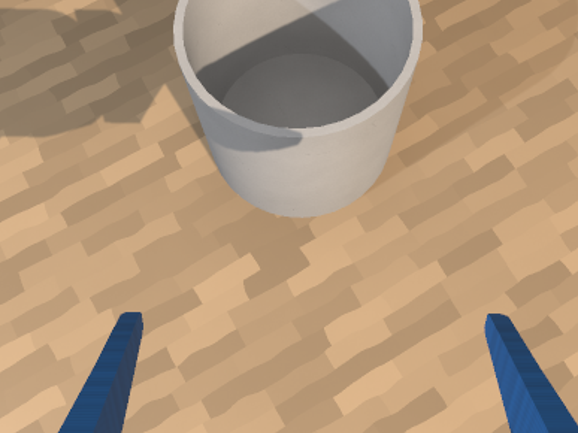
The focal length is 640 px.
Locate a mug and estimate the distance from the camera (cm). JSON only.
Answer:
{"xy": [299, 61], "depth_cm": 28.7}

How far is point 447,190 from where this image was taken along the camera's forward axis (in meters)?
0.271

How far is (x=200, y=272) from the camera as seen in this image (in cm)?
26.4

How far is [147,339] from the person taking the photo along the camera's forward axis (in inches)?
10.10

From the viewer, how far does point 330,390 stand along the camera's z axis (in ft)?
0.816

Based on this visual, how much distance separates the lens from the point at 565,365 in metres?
0.249

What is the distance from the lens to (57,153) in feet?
0.924

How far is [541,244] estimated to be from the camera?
0.263 metres

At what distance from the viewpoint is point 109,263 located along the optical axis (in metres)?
0.266
